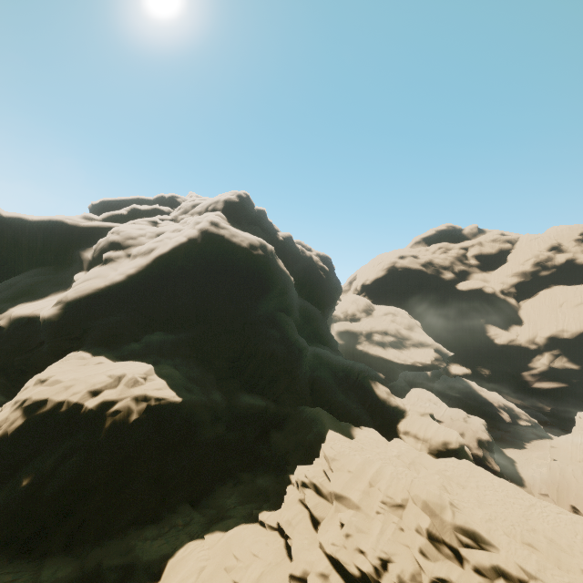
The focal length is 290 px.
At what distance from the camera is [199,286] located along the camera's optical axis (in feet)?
94.1

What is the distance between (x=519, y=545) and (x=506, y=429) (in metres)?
64.5

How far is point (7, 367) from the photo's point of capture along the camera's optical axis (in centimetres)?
2144

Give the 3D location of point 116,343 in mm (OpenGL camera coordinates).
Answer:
(-13535, -4043, -22500)

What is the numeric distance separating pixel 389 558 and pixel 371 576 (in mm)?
958

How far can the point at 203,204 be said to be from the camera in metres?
43.1

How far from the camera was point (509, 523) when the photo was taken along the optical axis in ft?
48.2

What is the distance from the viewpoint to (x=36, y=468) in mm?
13391

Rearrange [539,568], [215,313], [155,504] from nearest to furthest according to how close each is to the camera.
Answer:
[539,568] < [155,504] < [215,313]

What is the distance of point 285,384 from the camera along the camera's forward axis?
89.1 ft

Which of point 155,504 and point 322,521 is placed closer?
point 322,521

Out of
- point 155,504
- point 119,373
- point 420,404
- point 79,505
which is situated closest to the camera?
point 79,505

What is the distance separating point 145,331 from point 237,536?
17.8 m

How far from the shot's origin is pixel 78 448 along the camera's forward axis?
14.2 metres

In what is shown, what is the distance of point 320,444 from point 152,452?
33.3ft

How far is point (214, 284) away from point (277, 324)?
8491mm

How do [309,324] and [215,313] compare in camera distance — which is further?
[309,324]

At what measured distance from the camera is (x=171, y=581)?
1171 cm

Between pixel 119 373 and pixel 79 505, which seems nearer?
pixel 79 505

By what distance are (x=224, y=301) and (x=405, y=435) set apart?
25.4 m

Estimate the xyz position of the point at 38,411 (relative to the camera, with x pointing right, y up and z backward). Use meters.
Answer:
(-13.13, -6.22, -15.14)

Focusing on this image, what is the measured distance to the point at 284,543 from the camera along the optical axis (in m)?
13.3

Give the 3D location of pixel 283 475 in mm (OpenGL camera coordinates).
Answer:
(-503, -11935, -18953)
